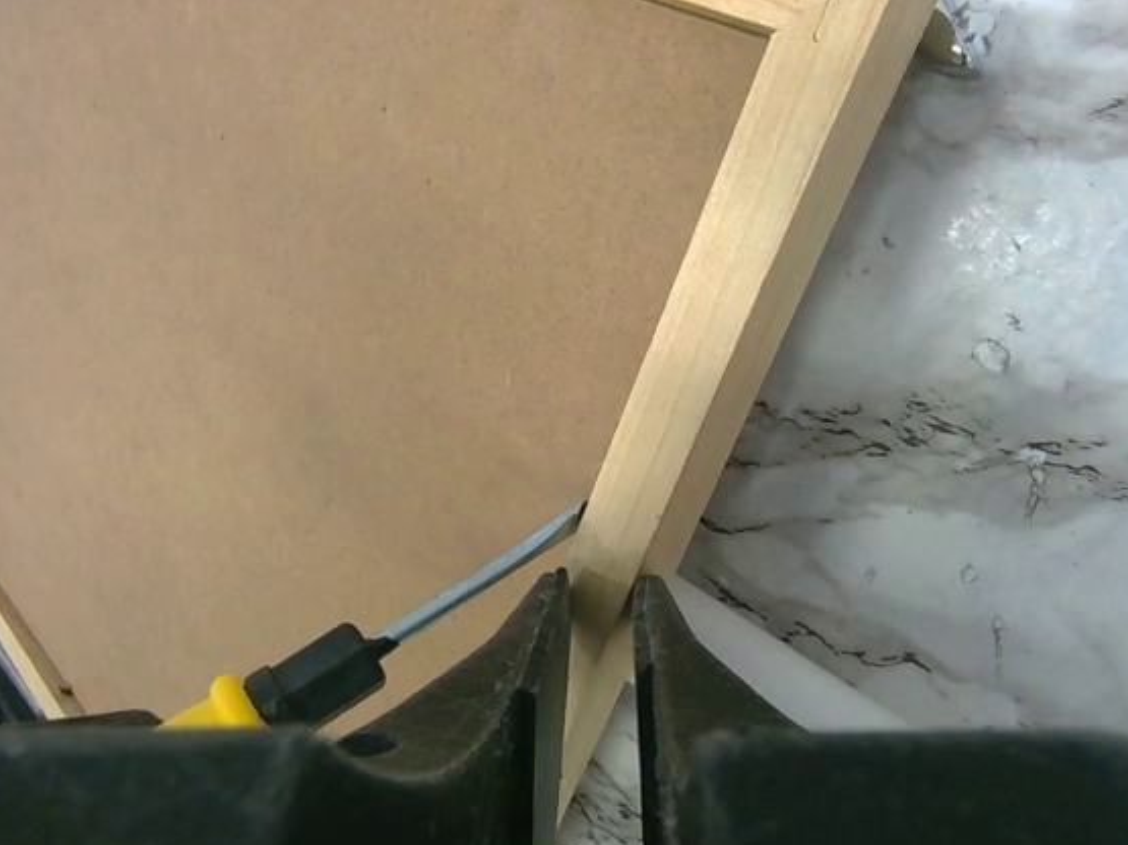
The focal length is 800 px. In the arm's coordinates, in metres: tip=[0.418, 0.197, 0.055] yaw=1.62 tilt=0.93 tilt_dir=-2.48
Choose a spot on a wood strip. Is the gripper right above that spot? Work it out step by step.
Wood strip: pixel (830, 70)
Where the gripper would land: (622, 585)
Offset right in the image ≈ 0.037 m
Offset up in the image ≈ 0.087 m
Image right, in the arm's axes = (cos(yaw), sin(yaw)) = (cos(1.62), sin(1.62)) = (-0.049, 0.999)
Image up, in the arm's axes = (-sin(yaw), cos(yaw)) = (-0.999, -0.049)
Move = offset right × image right + offset up × image up = 0.037 × (-0.049, 0.999) + 0.087 × (-0.999, -0.049) = (-0.089, 0.033) m
Goal = tip + move = (0.418, 0.197) + (-0.089, 0.033) = (0.329, 0.230) m
Length of the move = √((-0.089)² + 0.033²) = 0.095 m
Lined up (within 0.02 m)? 0.095 ≥ 0.02, so no
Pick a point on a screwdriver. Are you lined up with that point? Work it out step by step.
Screwdriver: pixel (334, 673)
Where the gripper would land: (622, 585)
Offset right in the image ≈ -0.025 m
Offset up in the image ≈ -0.009 m
Image right, in the arm's axes = (cos(yaw), sin(yaw)) = (cos(1.62), sin(1.62)) = (-0.049, 0.999)
Image up, in the arm's axes = (-sin(yaw), cos(yaw)) = (-0.999, -0.049)
Move = offset right × image right + offset up × image up = -0.025 × (-0.049, 0.999) + (-0.009) × (-0.999, -0.049) = (0.010, -0.025) m
Goal = tip + move = (0.418, 0.197) + (0.010, -0.025) = (0.428, 0.172) m
Length of the move = √(0.010² + (-0.025)²) = 0.027 m
Lined up (within 0.02 m)? 0.027 ≥ 0.02, so no
